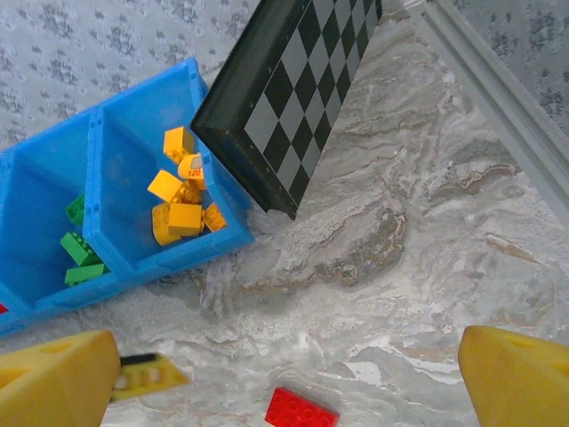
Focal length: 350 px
Left/right direction to push the red square lego at 289,409 to the yellow brick at 184,220: left.
From the checkered board at 287,89, the spot where the yellow brick at 184,220 is lies, in the camera's frame, 5.0 inches left, 5.1 inches down and 3.6 inches forward.
The red square lego at 289,409 is the target; the vertical direction the yellow brick at 184,220 needs to travel in the image is down.
